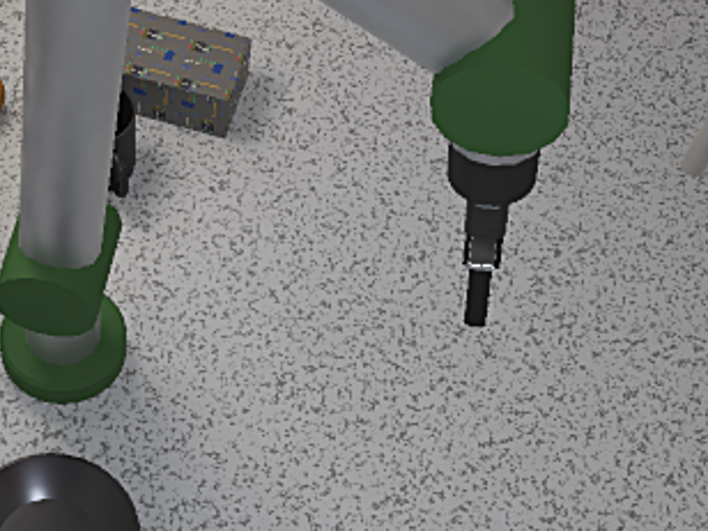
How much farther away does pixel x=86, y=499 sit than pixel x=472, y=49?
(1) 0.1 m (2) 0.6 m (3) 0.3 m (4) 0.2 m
(3)
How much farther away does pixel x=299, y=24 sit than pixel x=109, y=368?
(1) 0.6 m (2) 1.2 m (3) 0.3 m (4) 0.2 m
(3)
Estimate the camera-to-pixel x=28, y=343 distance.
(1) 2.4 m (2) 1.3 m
(2)
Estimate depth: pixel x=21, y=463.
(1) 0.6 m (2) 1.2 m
(2)
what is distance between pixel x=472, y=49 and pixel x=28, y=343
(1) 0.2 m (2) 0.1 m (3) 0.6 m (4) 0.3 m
(3)
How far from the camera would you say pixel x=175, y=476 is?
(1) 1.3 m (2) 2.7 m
(1)
